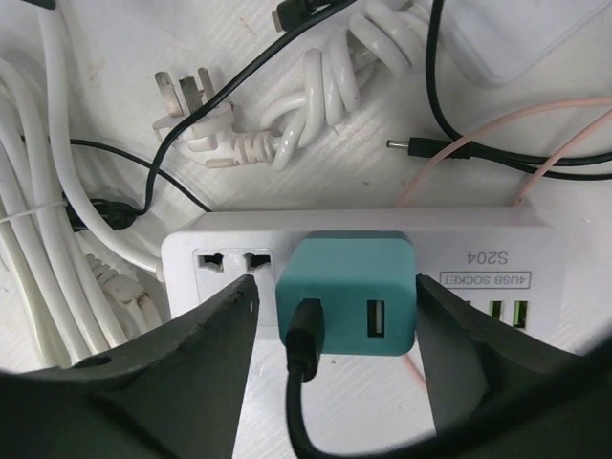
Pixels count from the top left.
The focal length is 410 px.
Estimate the distance that separates point column 493, row 434 and point column 358, row 75. Give it in centimetres.
Answer:
Looks like 13.5 cm.
Point column 551, row 123 to point column 213, row 143, how far? Give it in centimetres.
Answer:
The distance is about 14.0 cm.
Estimate the distance between the camera and point column 551, row 123. Give it in centimetres.
Answer:
It's roughly 16.3 cm from the lens.
I'd like the distance from the camera to point column 454, row 159. Give it in centimetres.
Answer:
About 17.5 cm.
Which has the larger distance to the camera, point column 218, row 404 or point column 358, row 75?
Answer:
It would be point column 358, row 75.
For this image, determine the depth of point column 493, row 434. Give it in centimetres.
Answer:
I'd say 6.9 cm.
Quick check: how far is point column 183, row 224 from point column 218, row 404? Give it in centimetres.
Answer:
Somewhere around 12.7 cm.
Which would the camera see as farther away: point column 183, row 224 or point column 213, row 143?
Answer:
Probably point column 183, row 224.
